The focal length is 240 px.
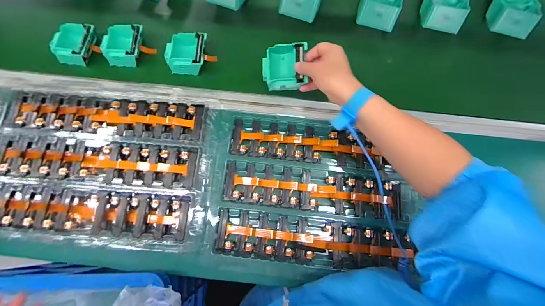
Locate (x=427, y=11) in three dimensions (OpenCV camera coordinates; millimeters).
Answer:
(340, -312, 535)

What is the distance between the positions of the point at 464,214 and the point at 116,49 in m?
0.619

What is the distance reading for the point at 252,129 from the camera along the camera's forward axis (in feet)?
1.476

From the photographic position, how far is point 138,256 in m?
0.395

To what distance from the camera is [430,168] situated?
0.962 feet

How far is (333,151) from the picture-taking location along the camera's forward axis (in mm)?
446

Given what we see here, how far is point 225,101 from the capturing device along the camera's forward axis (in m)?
0.468

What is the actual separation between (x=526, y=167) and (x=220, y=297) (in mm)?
894

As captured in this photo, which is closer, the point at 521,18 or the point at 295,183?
the point at 295,183

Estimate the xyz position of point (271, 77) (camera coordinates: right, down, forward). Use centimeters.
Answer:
(-0.1, -13.8, 44.6)

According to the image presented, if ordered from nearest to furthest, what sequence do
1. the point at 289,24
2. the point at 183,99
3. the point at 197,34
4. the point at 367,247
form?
1. the point at 367,247
2. the point at 183,99
3. the point at 197,34
4. the point at 289,24

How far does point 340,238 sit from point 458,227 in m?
0.186

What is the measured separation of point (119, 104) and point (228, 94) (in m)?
0.195

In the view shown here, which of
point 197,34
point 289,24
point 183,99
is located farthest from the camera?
point 289,24

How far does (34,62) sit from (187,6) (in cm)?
72.9

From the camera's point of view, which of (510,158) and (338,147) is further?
(510,158)

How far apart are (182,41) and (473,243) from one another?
1.803 feet

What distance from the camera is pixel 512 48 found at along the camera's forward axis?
54.1 cm

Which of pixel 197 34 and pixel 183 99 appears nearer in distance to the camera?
pixel 183 99

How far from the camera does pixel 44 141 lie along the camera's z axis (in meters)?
0.421

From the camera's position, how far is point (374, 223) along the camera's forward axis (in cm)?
41.3

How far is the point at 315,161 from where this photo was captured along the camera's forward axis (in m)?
0.436

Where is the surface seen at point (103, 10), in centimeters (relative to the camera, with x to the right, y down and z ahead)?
(-39.9, -33.5, 57.4)
